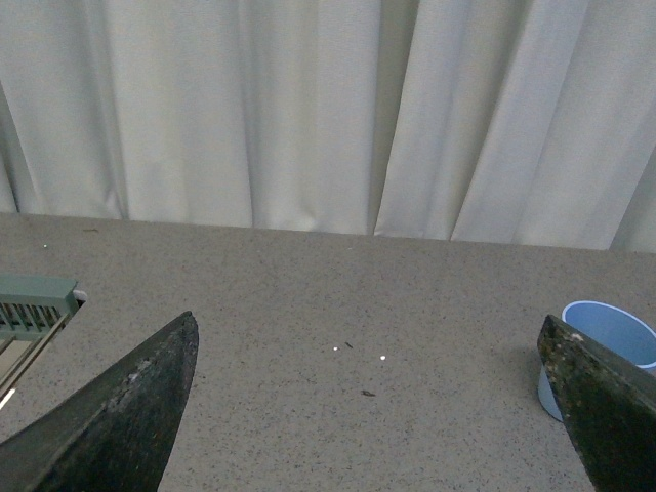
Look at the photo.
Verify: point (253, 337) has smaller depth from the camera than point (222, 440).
No.

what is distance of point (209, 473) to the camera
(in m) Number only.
0.336

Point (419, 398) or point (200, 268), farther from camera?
point (200, 268)

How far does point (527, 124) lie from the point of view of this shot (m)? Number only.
0.543

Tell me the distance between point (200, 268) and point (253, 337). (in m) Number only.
0.158

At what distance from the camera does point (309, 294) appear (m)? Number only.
0.532

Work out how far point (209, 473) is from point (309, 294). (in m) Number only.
0.246

